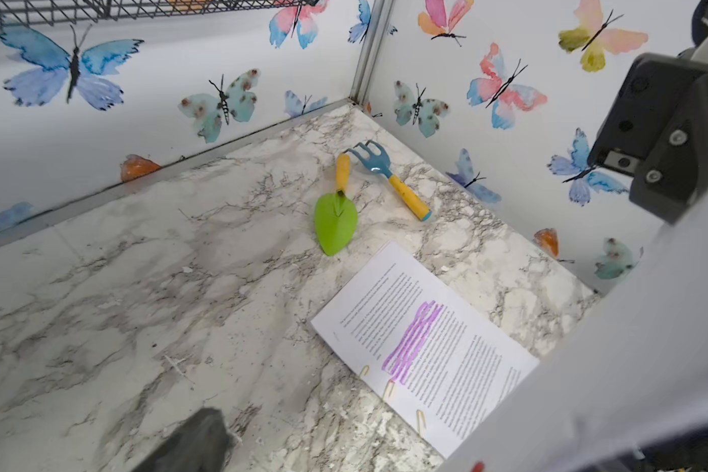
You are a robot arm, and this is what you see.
Prompt: What is the remaining forward travel for the fingers to reach the purple-highlighted document?
Response: approx. 28.2 centimeters

Prompt: Does the end effector need a leftward or rightward shift to align with the purple-highlighted document?
Response: right

